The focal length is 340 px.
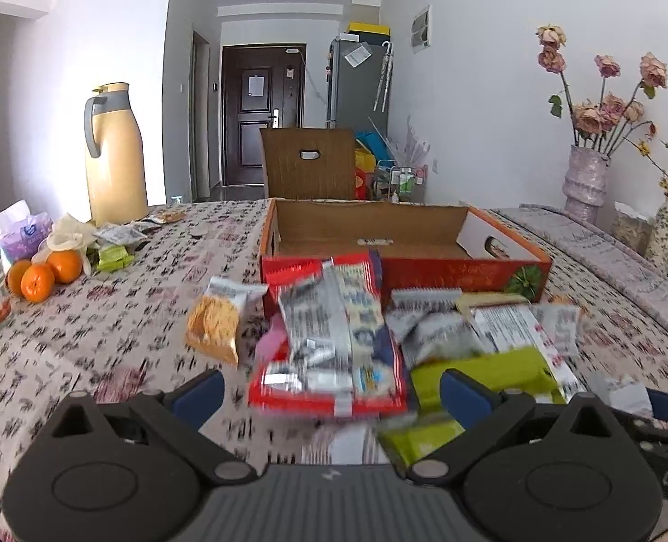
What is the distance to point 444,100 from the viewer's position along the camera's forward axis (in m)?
1.78

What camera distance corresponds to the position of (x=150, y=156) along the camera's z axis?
2.38 m

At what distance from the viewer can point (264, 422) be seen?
210 millimetres

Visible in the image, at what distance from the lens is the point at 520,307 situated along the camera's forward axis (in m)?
0.29

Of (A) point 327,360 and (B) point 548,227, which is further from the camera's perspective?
(B) point 548,227

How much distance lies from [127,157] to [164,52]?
2.34 m

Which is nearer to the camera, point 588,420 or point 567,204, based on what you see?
point 588,420

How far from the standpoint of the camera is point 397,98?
2652 millimetres

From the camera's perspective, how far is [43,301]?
320 millimetres

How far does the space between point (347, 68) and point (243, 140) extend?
217.2 centimetres

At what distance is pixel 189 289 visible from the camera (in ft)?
1.22

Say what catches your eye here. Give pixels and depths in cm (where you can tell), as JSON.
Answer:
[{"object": "yellow thermos jug", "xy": [115, 163], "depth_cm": 55.2}, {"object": "open red cardboard box", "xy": [457, 276], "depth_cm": 32.1}, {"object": "tissue pack", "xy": [25, 235]}, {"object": "patterned tablecloth", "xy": [127, 330], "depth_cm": 29.0}]

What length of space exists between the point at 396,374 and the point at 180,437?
0.488 ft

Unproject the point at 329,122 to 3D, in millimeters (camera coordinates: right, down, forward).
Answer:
(-38, -1396, 2978)

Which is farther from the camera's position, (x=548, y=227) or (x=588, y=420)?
(x=548, y=227)

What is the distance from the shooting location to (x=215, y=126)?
3979 mm

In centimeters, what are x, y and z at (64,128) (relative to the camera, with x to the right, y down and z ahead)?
(-236.2, -130.0, 207.1)

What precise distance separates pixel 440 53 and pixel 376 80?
1156mm
